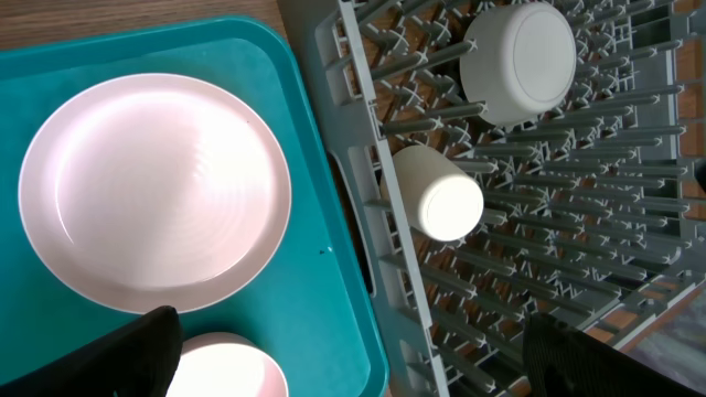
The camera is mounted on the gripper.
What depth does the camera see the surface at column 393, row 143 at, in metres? It's 0.366 metres away.
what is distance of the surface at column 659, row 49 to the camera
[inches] 18.1 inches, roughly.
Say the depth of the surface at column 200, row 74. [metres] 0.292 metres or so.
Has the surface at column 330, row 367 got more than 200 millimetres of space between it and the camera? Yep.
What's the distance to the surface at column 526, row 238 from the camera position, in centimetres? Around 41.7 centimetres.
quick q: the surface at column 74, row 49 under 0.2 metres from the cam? Nope.
